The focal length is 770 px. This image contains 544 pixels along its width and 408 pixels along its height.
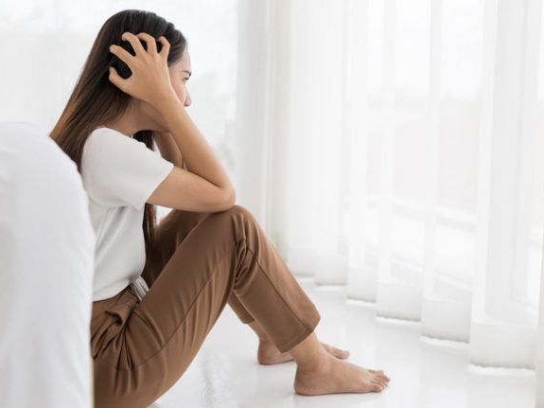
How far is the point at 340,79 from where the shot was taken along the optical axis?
9.52ft

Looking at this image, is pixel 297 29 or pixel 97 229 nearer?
pixel 97 229

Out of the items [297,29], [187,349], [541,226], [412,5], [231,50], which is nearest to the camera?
[187,349]

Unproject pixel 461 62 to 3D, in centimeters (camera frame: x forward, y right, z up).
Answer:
(208, 51, 38)

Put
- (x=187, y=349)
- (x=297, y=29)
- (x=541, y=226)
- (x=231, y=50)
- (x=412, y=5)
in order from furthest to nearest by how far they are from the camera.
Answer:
(x=231, y=50)
(x=297, y=29)
(x=412, y=5)
(x=541, y=226)
(x=187, y=349)

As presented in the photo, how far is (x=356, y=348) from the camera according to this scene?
84.2 inches

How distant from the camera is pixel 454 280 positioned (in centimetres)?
214

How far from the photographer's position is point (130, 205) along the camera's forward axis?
146 cm

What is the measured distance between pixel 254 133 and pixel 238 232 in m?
1.95

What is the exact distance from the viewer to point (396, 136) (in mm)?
2413

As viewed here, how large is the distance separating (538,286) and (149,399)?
1.02 meters

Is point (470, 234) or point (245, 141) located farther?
point (245, 141)

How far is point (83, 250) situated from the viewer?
35.4 inches

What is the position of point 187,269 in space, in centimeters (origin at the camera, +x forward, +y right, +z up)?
(146, -16, -12)

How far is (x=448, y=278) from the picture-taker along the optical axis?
2.15 meters

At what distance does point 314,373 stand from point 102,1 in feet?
7.60

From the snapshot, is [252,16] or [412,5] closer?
[412,5]

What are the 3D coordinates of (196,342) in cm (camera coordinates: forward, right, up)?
(145, -14, -26)

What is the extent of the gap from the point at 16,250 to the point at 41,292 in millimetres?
54

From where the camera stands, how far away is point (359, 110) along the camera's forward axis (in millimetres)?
2640

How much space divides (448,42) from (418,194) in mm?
470

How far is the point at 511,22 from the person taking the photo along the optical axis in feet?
6.15

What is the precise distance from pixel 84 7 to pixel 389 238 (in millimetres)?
1856
